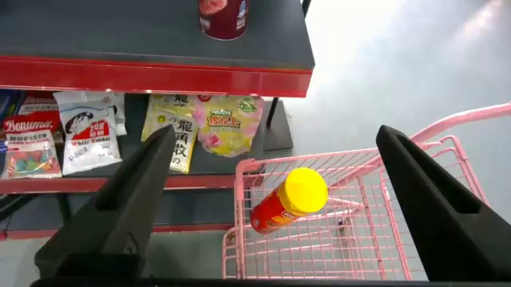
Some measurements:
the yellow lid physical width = 6 centimetres
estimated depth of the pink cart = 112 centimetres
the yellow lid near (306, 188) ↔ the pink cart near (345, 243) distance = 88 centimetres
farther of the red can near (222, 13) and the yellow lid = the yellow lid
